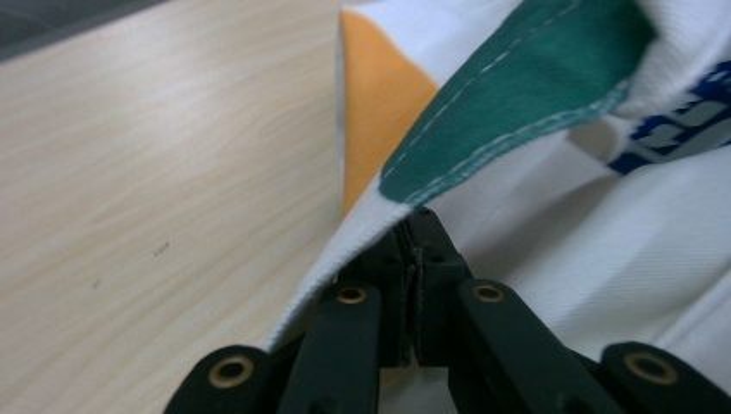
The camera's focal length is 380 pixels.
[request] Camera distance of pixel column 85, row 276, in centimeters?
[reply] 18.9 cm
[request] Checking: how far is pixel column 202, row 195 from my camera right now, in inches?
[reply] 8.3 in
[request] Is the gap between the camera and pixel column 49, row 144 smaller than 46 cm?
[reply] Yes
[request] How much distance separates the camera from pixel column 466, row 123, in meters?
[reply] 0.075 m
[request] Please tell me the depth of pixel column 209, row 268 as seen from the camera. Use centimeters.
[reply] 19.0 cm
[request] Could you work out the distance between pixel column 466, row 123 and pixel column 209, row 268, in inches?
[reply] 6.3 in
